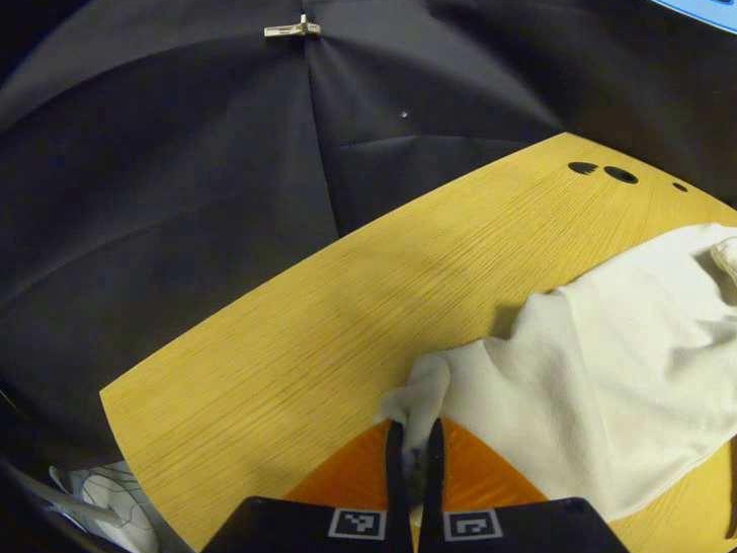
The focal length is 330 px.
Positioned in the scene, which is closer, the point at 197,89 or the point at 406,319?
the point at 406,319

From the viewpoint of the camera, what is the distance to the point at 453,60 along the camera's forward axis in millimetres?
453

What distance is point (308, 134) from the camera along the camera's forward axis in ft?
1.756

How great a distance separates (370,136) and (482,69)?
0.259 meters

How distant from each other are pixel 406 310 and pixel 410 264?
4.9 cm

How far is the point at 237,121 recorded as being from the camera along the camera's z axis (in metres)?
0.459

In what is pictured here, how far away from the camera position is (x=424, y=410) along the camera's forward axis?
0.139 metres

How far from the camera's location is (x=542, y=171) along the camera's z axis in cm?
35.1

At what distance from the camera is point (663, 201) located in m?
0.286

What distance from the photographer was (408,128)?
0.554 meters

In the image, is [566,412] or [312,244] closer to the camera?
[566,412]

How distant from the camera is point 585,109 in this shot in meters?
0.400

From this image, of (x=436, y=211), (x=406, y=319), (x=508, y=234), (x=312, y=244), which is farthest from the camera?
(x=312, y=244)

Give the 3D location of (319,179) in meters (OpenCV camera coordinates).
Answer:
(-0.099, -0.210, 0.597)

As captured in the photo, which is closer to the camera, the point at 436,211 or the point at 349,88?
the point at 436,211

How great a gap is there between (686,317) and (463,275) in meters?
0.191

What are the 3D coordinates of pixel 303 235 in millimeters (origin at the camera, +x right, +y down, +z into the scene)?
(-133, -93, 642)

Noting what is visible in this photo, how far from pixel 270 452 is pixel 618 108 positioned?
25.81 inches

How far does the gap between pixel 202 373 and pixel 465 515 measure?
0.184 m

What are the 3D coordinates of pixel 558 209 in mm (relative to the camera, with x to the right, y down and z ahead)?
(192, -81, 285)

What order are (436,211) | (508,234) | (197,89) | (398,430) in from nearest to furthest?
(398,430) < (508,234) < (436,211) < (197,89)

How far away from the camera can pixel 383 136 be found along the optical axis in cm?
56.3

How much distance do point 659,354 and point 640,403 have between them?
0.163 feet
